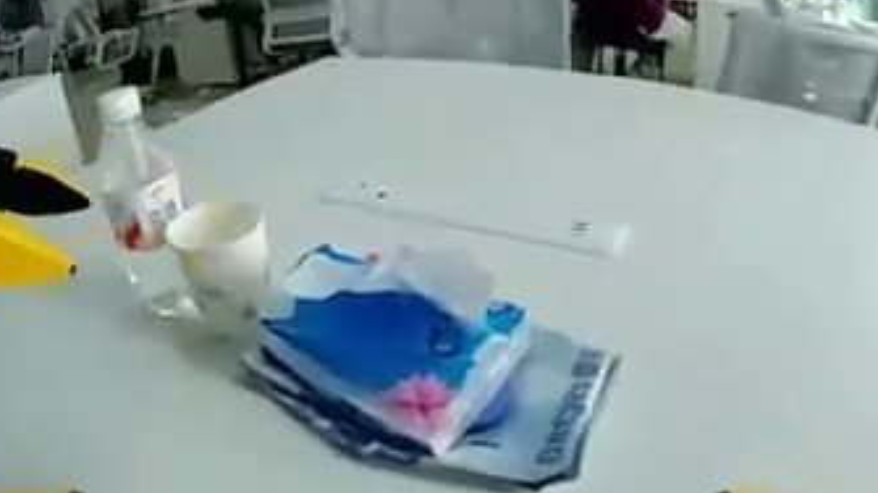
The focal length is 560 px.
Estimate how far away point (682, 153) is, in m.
0.603
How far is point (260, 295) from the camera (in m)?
0.383
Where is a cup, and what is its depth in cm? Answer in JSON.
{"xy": [231, 295], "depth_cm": 37.3}
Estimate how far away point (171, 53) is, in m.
4.187
